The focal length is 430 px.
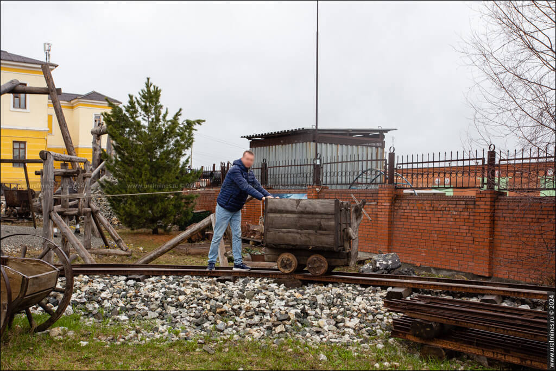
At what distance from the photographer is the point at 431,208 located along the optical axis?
10.4 m

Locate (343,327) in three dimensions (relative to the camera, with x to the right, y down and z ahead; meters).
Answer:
(0.80, 1.74, 5.34)

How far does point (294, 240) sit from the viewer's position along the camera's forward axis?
6.72m

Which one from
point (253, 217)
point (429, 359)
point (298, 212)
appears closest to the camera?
point (429, 359)

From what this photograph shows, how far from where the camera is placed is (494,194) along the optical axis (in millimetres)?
9078

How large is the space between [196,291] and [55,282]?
2087 mm

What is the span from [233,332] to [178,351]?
2.55ft

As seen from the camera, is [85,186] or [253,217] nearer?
[85,186]

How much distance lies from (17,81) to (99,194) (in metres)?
9.62

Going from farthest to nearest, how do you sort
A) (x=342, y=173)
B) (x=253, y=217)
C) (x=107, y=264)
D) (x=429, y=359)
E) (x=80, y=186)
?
(x=253, y=217)
(x=342, y=173)
(x=80, y=186)
(x=107, y=264)
(x=429, y=359)

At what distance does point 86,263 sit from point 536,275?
8.52 meters

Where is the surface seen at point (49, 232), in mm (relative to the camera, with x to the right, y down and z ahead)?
(-5016, 1035, 9523)

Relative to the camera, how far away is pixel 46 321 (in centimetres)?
489

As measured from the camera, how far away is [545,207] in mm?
8281

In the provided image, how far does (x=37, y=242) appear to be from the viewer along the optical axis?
487 inches

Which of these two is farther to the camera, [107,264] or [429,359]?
[107,264]

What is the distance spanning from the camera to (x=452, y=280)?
697 cm

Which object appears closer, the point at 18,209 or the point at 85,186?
the point at 85,186

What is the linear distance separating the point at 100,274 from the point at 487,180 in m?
7.76

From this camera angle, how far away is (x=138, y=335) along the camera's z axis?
4938 millimetres

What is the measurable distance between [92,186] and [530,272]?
18.9 meters

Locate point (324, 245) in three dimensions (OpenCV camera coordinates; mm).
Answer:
(704, 896, 6516)

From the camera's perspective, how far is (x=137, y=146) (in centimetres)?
1491
